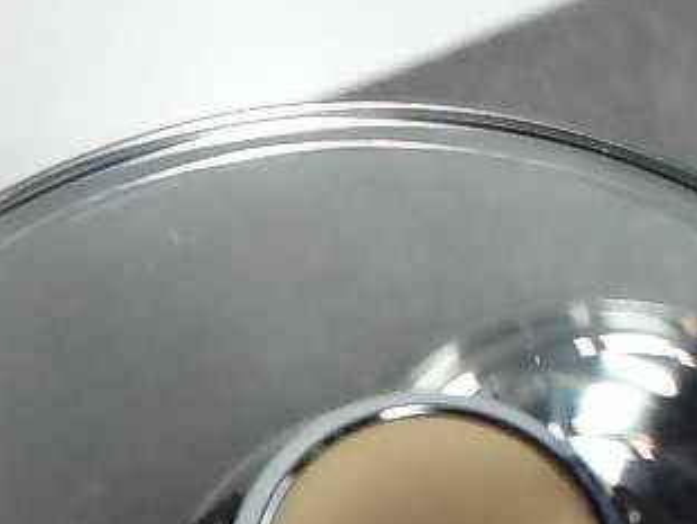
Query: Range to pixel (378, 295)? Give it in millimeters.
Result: roughly 199 millimetres
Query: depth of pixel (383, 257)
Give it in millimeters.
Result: roughly 203 millimetres
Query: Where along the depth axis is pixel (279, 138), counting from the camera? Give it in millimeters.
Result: roughly 216 millimetres
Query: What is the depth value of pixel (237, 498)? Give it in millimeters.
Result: roughly 129 millimetres
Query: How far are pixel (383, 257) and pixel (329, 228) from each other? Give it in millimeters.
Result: roughly 13 millimetres
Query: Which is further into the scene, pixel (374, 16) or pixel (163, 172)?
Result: pixel (374, 16)
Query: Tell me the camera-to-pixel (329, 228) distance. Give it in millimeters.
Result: roughly 206 millimetres
